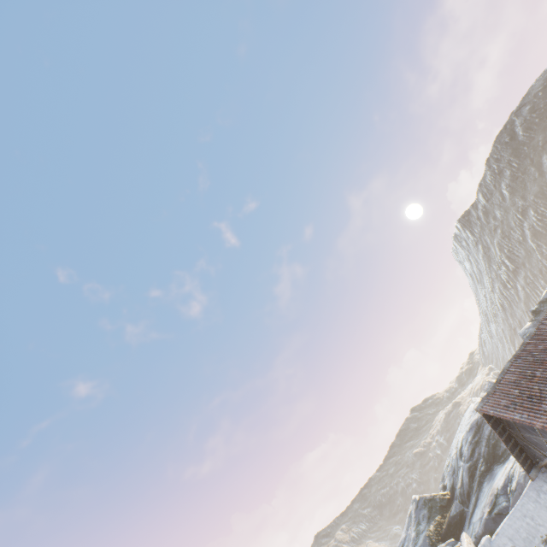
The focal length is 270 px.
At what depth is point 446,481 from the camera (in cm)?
2975

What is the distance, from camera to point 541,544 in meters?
12.3

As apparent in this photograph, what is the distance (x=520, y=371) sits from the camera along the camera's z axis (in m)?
13.6

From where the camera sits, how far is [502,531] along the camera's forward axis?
1294 centimetres

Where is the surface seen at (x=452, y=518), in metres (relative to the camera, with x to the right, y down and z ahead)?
(15.50, 21.19, 23.67)

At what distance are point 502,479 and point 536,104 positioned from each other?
105 metres

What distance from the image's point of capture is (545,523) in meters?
12.6

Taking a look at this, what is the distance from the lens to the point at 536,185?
256ft

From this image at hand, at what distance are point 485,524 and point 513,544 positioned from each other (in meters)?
9.27

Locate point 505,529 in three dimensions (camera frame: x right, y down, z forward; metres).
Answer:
(10.97, 12.10, 12.93)

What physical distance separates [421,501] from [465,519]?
12.9 feet

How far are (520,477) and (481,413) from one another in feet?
24.4

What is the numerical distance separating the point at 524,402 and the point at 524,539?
21.4 feet

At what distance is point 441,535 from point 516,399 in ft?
66.0

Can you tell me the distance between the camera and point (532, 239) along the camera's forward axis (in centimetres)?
7919

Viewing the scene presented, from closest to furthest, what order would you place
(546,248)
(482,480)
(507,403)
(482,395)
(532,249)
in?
(507,403), (482,480), (482,395), (546,248), (532,249)

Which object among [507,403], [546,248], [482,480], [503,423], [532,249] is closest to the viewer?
[507,403]

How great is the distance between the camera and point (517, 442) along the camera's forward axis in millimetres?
13453

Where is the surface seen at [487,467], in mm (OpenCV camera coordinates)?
(18567, 16863, 23719)

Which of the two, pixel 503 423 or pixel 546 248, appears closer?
pixel 503 423

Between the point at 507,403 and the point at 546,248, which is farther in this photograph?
the point at 546,248

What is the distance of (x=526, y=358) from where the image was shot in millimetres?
13992

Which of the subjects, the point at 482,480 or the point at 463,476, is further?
the point at 463,476
